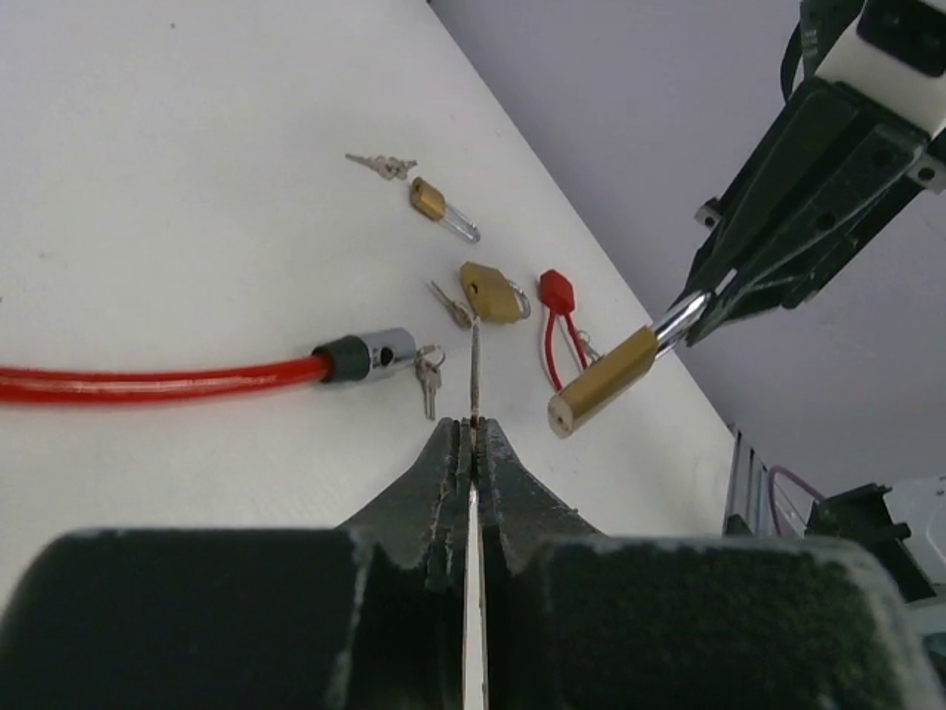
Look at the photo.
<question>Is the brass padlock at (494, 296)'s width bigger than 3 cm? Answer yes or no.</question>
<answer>Yes.</answer>
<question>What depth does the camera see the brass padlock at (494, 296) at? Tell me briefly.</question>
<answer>Depth: 43.8 cm.</answer>
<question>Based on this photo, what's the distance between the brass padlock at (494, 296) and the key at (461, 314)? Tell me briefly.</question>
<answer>About 3.4 cm apart.</answer>
